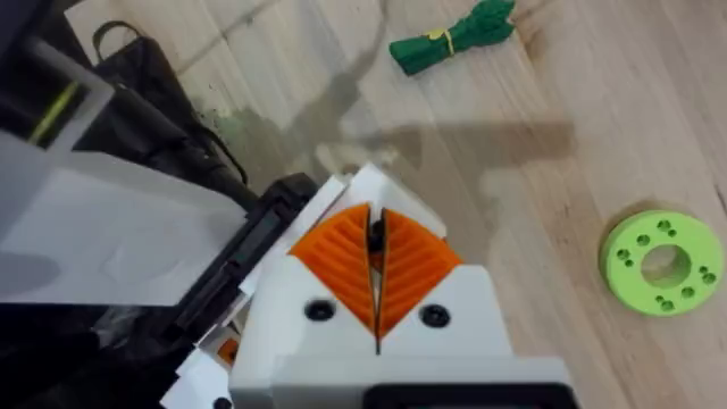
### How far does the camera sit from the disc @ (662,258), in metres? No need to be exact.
0.37

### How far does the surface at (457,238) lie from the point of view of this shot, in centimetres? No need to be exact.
39

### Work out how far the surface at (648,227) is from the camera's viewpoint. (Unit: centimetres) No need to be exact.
35

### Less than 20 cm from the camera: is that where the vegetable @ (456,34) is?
no

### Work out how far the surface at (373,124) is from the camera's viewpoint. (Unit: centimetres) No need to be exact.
38

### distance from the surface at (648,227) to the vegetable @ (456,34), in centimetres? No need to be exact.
23

